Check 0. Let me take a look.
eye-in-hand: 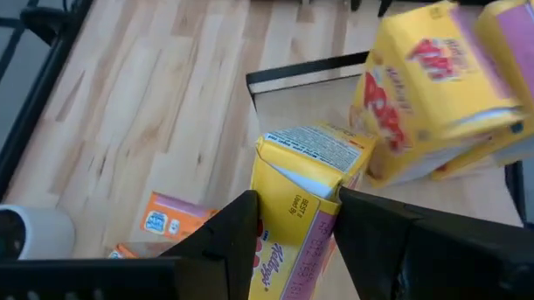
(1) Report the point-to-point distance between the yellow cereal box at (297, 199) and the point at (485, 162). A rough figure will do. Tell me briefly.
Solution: 6 in or so.
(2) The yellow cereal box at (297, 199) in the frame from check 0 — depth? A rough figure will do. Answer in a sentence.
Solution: I'd say 4 in.
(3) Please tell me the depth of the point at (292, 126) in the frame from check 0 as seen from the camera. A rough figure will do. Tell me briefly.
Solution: Roughly 11 in.
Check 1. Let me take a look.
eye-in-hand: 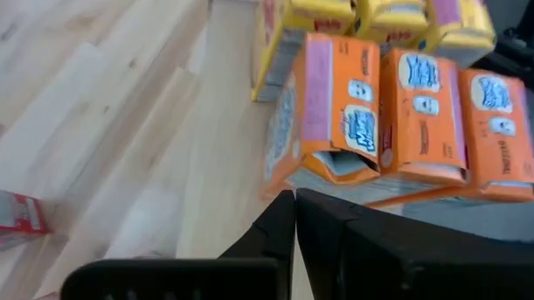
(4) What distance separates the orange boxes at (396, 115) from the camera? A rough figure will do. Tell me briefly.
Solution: Close to 5 in.
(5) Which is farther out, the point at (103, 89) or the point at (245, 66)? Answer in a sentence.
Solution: I'd go with the point at (103, 89).
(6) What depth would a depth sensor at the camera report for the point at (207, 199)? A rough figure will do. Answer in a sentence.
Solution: It's roughly 9 in from the lens.
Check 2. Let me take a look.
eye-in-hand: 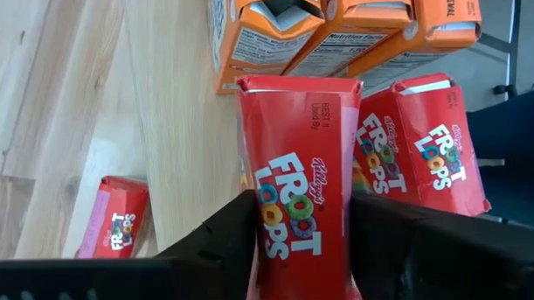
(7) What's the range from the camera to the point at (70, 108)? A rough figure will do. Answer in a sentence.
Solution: I'd say 13 in.
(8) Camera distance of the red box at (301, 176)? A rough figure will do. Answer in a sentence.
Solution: It's roughly 3 in from the lens.
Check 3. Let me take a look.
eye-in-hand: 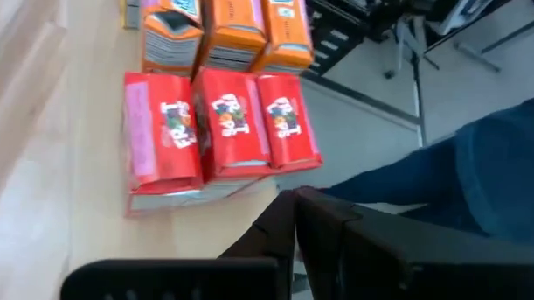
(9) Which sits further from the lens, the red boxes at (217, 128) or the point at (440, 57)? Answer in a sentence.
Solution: The point at (440, 57) is deeper.
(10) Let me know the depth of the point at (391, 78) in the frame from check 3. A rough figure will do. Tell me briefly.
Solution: Around 86 in.
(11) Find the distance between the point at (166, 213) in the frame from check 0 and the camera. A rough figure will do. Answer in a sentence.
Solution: That's 11 in.
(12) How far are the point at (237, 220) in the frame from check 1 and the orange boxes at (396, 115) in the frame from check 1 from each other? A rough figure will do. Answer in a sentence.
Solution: It's about 6 in.
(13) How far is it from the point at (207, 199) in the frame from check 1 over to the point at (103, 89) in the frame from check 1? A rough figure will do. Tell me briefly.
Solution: Roughly 11 in in a straight line.
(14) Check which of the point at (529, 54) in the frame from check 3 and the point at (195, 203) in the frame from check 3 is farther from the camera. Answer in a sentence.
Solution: The point at (529, 54) in the frame from check 3 is the farther one.
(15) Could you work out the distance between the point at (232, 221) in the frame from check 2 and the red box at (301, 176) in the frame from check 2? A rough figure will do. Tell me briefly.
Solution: Around 1 in, point to point.
